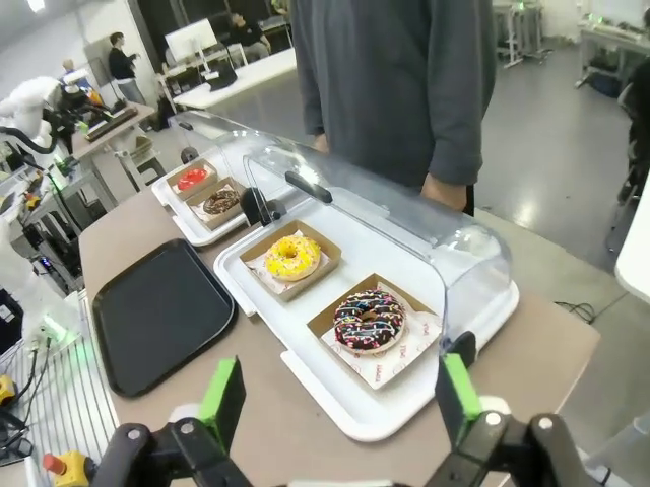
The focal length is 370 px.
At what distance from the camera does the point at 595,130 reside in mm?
2113

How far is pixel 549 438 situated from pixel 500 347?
38.6 centimetres

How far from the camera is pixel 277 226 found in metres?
0.692

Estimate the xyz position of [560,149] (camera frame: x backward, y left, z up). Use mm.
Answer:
(-2051, -1577, 683)

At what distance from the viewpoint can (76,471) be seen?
0.490m

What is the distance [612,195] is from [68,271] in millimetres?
3581

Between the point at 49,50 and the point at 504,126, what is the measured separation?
605.1cm

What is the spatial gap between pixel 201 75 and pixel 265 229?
4.017 m

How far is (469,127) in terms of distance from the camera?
1.831 feet

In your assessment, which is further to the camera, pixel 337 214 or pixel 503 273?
pixel 337 214

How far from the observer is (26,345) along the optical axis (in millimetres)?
787

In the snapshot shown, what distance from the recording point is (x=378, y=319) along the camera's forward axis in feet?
1.485

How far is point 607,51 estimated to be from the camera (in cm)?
250.9

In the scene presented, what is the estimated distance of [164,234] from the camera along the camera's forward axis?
0.818 metres

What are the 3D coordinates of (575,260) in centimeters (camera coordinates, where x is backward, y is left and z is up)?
(-141.9, -115.1, -4.2)

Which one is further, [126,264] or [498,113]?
[498,113]

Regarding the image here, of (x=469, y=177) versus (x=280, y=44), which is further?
(x=280, y=44)
